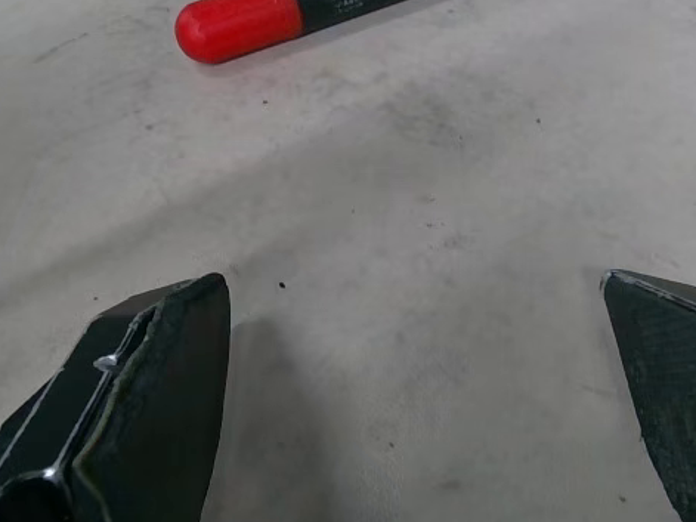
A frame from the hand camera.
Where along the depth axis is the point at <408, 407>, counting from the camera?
3.8 in or so.
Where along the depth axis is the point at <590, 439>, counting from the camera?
3.6 in or so.
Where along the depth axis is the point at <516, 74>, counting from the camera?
5.7 in or so.
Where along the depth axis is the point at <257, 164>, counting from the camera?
5.3 in or so.
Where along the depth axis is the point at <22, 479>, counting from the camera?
2.2 in or so.
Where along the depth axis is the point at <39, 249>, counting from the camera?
4.9 in or so.
